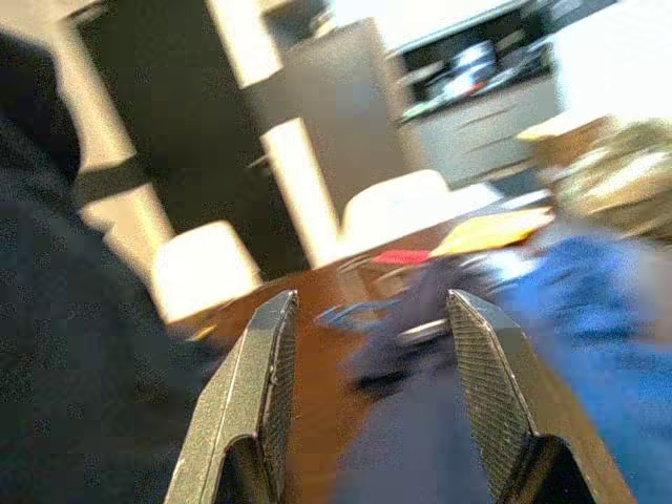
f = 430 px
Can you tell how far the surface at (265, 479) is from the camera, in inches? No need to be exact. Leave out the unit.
3
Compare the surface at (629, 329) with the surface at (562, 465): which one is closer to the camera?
surface at (562, 465)
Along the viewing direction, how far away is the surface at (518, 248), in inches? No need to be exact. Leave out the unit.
23
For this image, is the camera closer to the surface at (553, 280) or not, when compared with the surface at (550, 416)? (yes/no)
no
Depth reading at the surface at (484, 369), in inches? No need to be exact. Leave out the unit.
3
